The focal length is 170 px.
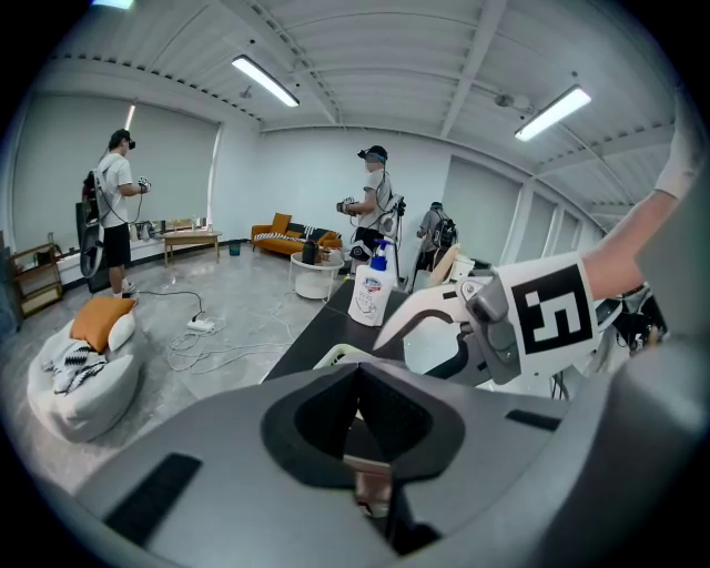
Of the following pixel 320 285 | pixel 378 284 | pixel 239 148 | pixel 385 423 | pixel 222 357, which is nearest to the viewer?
pixel 385 423

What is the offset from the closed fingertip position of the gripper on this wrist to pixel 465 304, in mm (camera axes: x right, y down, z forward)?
(86, -34, 17)

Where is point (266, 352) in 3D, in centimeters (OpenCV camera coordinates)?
(-62.0, 48.9, 103.7)

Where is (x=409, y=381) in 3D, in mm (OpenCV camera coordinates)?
(27, 49, 74)

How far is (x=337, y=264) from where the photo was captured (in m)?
1.897

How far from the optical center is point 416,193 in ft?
8.467

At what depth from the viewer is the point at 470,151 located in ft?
6.992

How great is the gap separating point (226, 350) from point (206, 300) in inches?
29.37

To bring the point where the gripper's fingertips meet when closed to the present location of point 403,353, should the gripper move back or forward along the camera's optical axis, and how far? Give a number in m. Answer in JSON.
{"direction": "forward", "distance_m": 0.161}

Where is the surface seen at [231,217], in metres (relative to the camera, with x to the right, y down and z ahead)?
(-2.549, -1.324, 2.840)

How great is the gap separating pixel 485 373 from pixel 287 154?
4.038 m

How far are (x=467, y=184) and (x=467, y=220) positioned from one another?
642 millimetres

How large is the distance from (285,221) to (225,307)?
2338 millimetres

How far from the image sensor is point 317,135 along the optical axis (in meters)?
2.553

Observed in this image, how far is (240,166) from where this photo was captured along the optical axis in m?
2.576

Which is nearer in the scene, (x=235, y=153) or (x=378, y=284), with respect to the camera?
(x=378, y=284)

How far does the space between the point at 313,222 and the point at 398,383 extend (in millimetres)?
3383

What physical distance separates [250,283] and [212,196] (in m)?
2.146

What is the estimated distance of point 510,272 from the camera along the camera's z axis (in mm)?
100

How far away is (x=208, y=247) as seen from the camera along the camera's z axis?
2554 millimetres

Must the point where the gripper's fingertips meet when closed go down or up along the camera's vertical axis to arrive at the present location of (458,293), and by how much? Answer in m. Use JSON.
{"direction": "up", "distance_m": 0.044}

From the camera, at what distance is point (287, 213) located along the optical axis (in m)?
3.146

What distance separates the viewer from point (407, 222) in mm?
2767

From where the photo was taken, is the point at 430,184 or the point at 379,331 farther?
the point at 430,184

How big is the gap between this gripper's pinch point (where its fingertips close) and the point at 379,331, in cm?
22.0

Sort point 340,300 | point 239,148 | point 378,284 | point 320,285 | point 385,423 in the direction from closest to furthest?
point 385,423
point 378,284
point 340,300
point 320,285
point 239,148

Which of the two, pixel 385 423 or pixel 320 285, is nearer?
pixel 385 423
